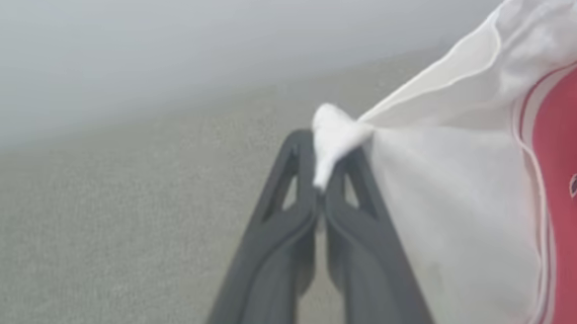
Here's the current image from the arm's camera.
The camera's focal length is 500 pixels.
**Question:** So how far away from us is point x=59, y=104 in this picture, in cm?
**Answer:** 65 centimeters

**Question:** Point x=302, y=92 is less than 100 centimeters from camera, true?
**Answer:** yes

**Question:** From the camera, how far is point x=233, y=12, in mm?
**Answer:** 621 millimeters

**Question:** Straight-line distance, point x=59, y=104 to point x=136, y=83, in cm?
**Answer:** 10 centimeters

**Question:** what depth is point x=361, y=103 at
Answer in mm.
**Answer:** 474 millimeters

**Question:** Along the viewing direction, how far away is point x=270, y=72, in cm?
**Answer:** 69 centimeters

